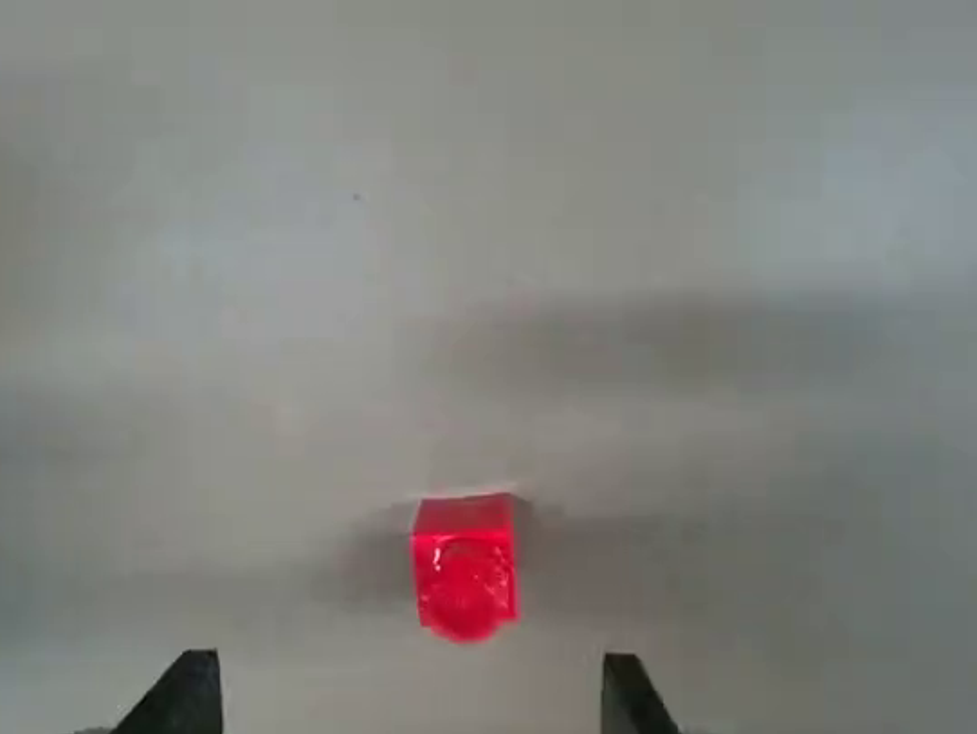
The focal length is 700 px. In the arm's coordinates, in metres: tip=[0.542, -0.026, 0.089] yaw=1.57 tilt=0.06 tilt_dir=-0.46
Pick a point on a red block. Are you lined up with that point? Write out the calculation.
Red block: pixel (464, 567)
Spot straight below the gripper: (433, 573)
Error right in the picture ≈ 0.009 m
Error up in the picture ≈ 0.002 m
Picture right, in the arm's axes = (cos(yaw), sin(yaw)) = (cos(1.57), sin(1.57)) = (0.001, 1.000)
Picture up, in the arm's axes = (-sin(yaw), cos(yaw)) = (-1.000, 0.001)
Move = error right × picture right + error up × picture up = 0.009 × (0.001, 1.000) + 0.002 × (-1.000, 0.001) = (-0.002, 0.009) m
Goal = tip + move = (0.542, -0.026) + (-0.002, 0.009) = (0.540, -0.017) m
Length of the move = √((-0.002)² + 0.009²) = 0.009 m
Lined up (within 0.02 m)? 0.009 < 0.02, so yes
